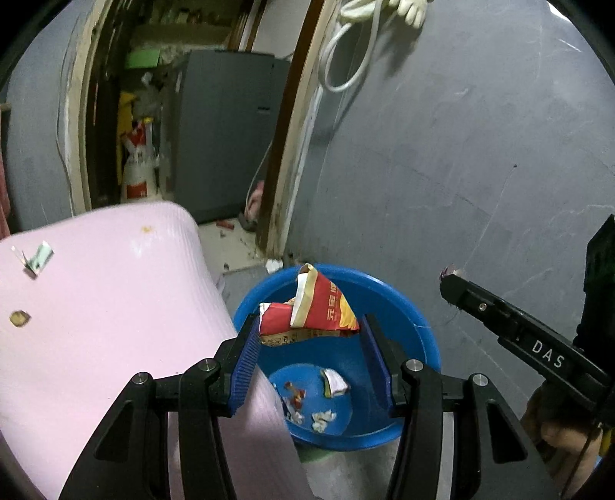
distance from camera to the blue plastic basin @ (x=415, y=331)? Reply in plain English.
The camera is separated from the blue plastic basin @ (x=415, y=331) by 12.3 inches.
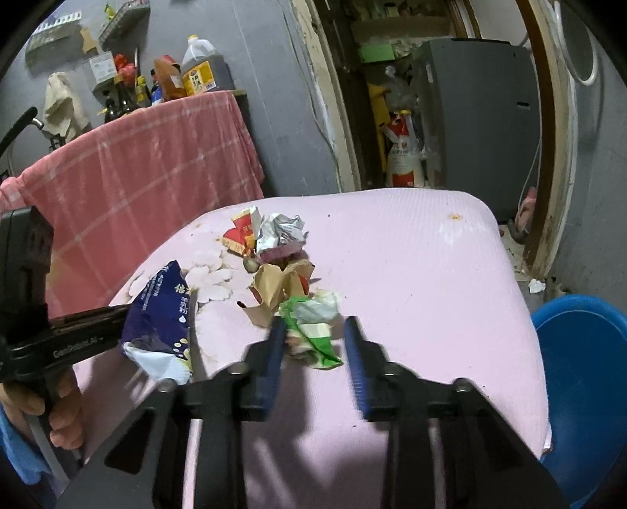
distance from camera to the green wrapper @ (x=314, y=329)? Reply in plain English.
The camera is separated from the green wrapper @ (x=314, y=329) by 4.7 inches.
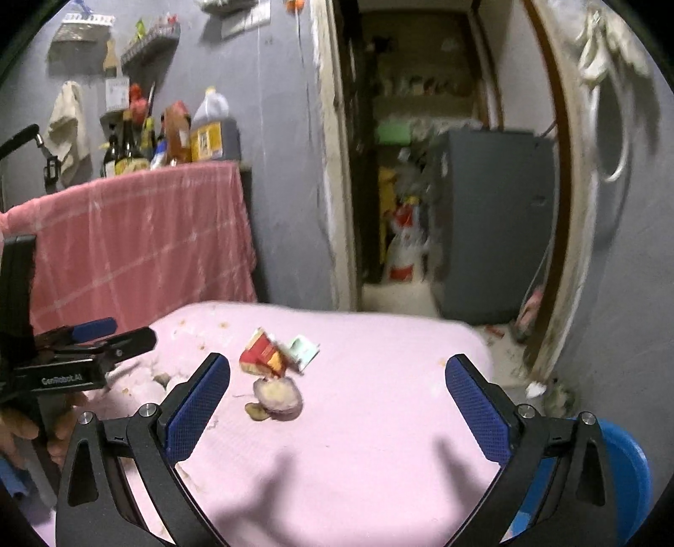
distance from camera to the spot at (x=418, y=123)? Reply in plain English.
The camera is separated from the spot at (x=418, y=123) by 59.4 inches.
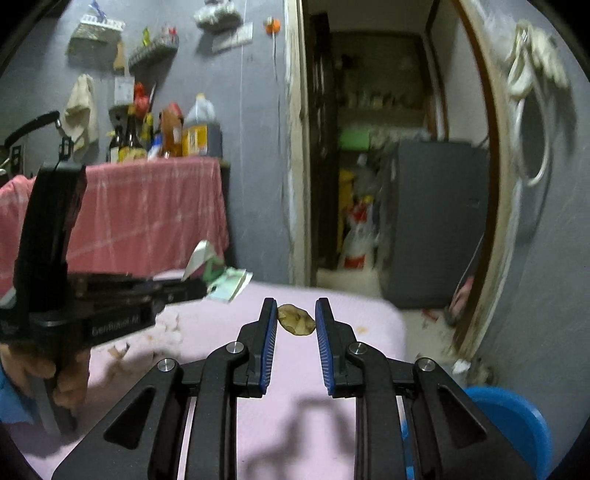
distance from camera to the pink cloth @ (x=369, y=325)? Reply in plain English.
The camera is separated from the pink cloth @ (x=369, y=325) by 10.1 inches.
